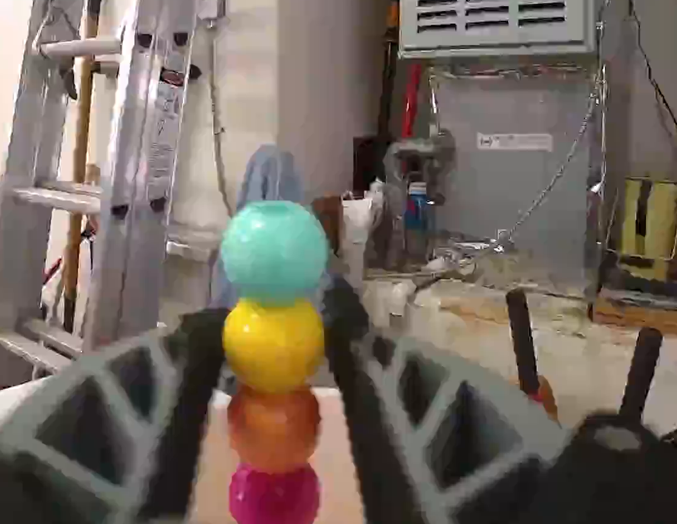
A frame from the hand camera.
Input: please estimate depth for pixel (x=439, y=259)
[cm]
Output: Approximately 135.1 cm
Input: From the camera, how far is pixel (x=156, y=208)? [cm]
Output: Approximately 103.3 cm
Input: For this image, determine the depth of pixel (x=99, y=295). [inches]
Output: Approximately 38.5 in
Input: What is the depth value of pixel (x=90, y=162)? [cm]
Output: Approximately 161.1 cm
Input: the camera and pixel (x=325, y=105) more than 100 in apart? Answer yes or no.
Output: No
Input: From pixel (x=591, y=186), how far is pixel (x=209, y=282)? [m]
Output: Approximately 0.826 m
